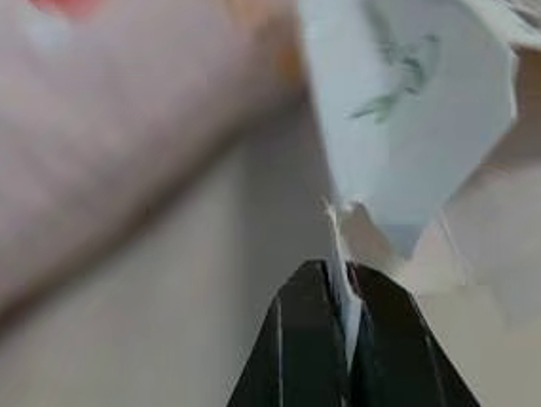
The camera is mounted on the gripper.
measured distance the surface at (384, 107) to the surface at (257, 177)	14.4cm
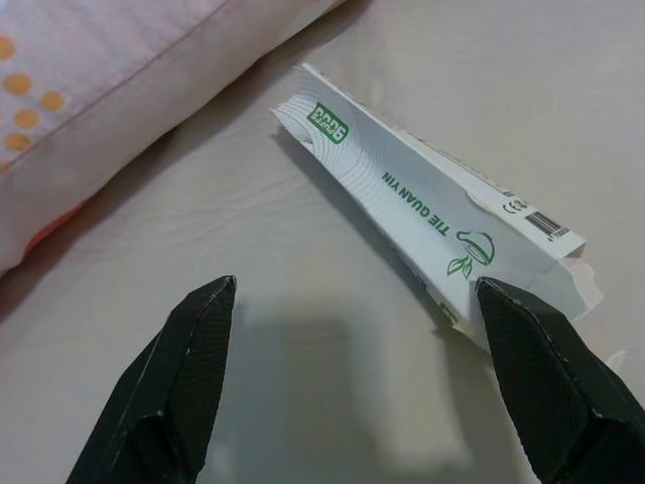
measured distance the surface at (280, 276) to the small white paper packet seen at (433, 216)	5.8cm
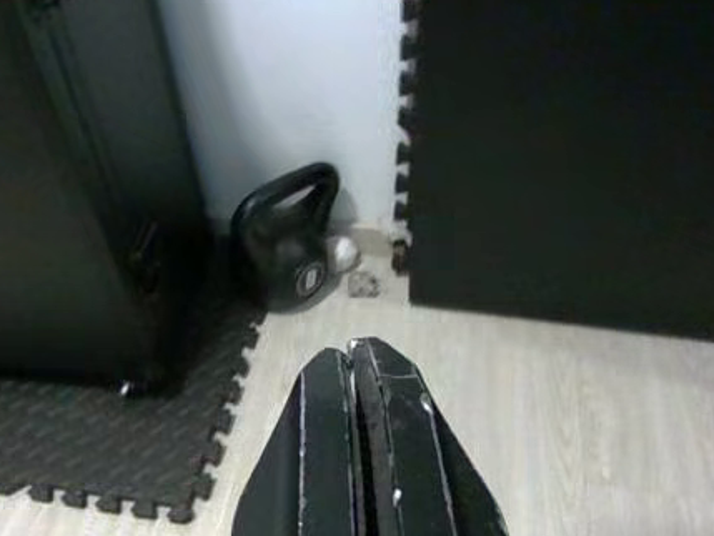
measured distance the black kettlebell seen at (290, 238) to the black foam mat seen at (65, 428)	46.1cm
